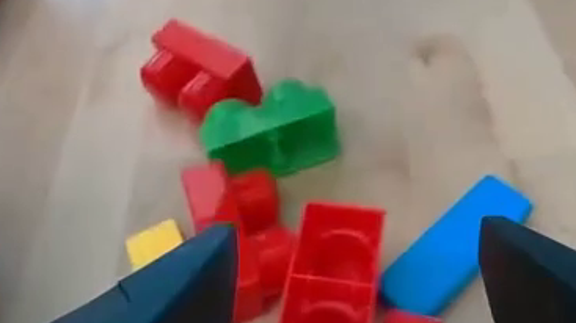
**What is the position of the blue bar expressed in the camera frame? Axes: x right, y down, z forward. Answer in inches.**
(2.4, 1.3, 8.2)

